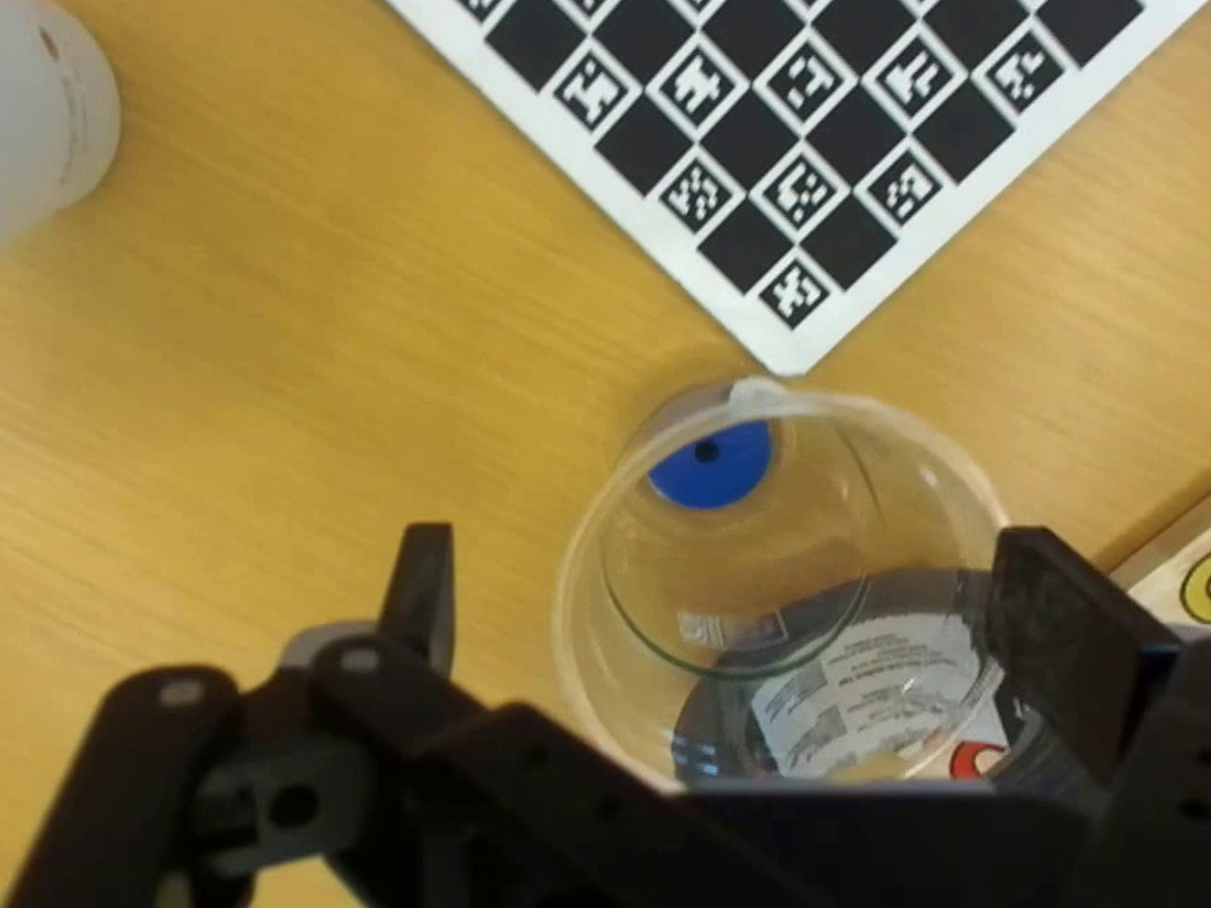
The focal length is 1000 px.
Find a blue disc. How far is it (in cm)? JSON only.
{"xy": [720, 479], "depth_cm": 30.5}
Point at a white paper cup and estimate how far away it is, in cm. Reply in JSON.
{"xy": [15, 118], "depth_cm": 20.0}
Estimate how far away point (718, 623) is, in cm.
30.6
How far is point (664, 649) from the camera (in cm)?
30.0
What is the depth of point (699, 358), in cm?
29.8
